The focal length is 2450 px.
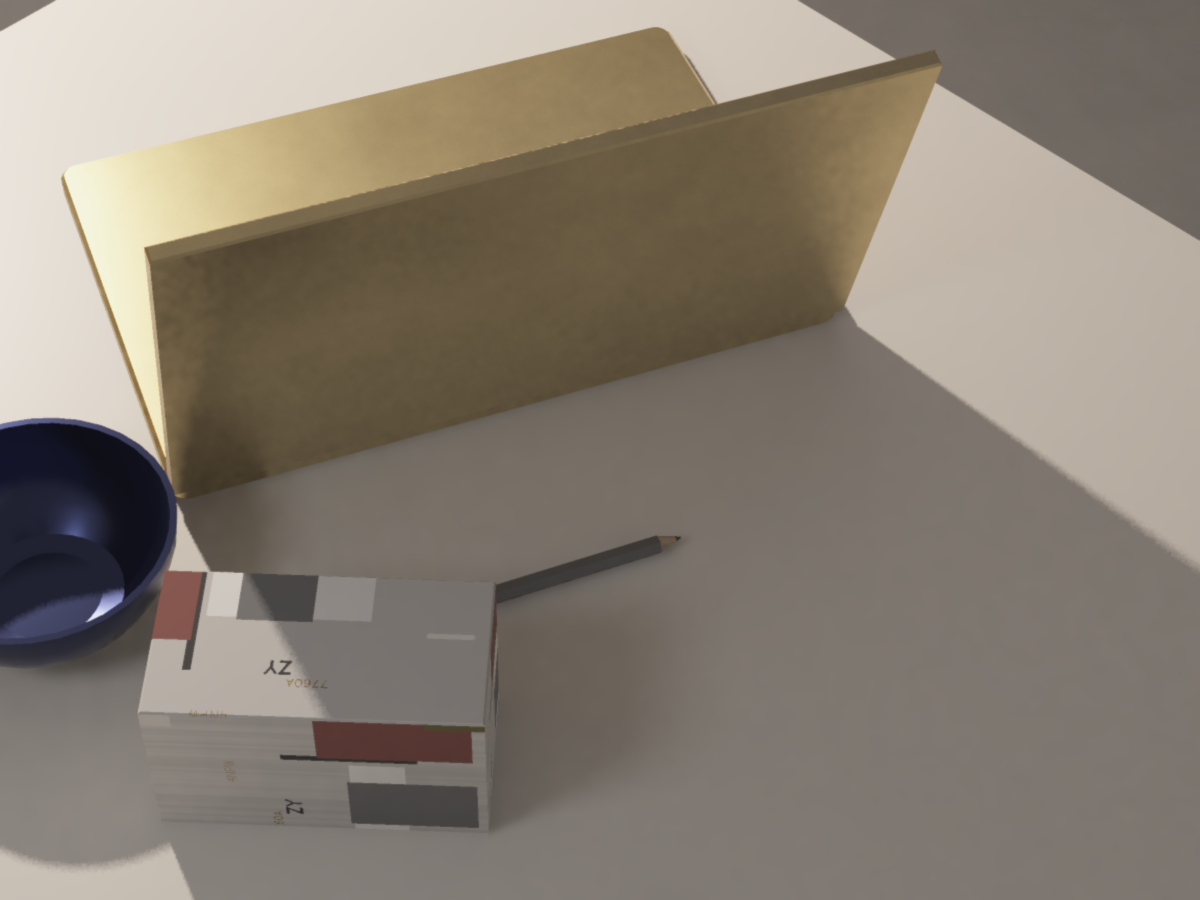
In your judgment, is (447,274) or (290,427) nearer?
(447,274)

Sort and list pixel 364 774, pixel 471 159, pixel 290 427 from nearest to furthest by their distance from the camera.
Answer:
1. pixel 364 774
2. pixel 290 427
3. pixel 471 159

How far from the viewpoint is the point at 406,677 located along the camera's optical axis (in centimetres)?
91.2

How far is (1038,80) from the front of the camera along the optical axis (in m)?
2.434

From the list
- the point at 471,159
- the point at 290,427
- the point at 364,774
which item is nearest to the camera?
the point at 364,774

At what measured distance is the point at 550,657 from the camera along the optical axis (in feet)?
3.317

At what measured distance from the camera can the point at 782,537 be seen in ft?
3.460

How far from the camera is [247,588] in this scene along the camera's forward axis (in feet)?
3.078

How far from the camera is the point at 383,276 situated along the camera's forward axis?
94.9 cm

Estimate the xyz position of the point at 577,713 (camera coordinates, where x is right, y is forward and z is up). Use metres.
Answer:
(-0.009, 0.993, -0.107)

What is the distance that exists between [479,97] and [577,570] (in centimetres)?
29.9

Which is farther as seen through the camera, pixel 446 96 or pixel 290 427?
pixel 446 96

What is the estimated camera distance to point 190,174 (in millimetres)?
1181

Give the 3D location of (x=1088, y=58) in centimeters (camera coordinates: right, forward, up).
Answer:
(49.1, 245.7, 39.3)

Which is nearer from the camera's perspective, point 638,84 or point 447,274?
point 447,274

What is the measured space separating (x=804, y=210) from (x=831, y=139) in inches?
2.10

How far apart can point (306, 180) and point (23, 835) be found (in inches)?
14.57

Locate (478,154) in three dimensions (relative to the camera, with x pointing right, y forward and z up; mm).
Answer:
(-59, 1193, 144)

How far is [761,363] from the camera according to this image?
1.121 meters

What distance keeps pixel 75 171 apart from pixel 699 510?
35.7 cm

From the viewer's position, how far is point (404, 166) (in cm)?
118.7

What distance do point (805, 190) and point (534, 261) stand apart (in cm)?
11.9

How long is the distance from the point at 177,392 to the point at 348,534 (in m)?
0.115
